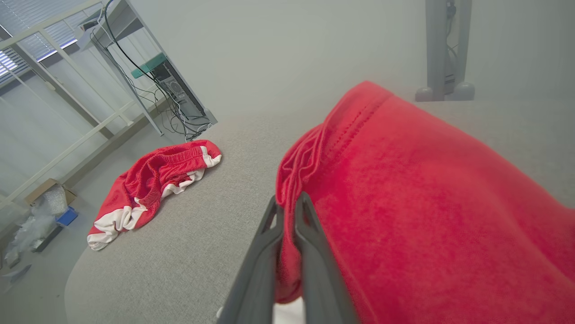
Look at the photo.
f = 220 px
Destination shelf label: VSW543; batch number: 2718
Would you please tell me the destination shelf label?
The destination shelf label is VSW543.
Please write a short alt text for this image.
A robotic gripper holds red cloth over a grey table.
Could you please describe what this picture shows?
A dark two-fingered gripper is pinching a piece of red fabric above a grey surface, with a crumpled red and white garment lying to the left and some equipment with cables in the background.
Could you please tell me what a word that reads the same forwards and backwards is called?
A word that reads the same forwards and backwards is called a palindrome.
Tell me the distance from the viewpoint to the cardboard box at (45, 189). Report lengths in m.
About 1.49 m
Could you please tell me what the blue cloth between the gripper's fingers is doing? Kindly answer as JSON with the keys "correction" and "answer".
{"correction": "The cloth between the fingers is red, not blue.", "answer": "It is being pinched and held up by the gripper."}
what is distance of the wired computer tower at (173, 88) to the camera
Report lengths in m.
About 1.43 m
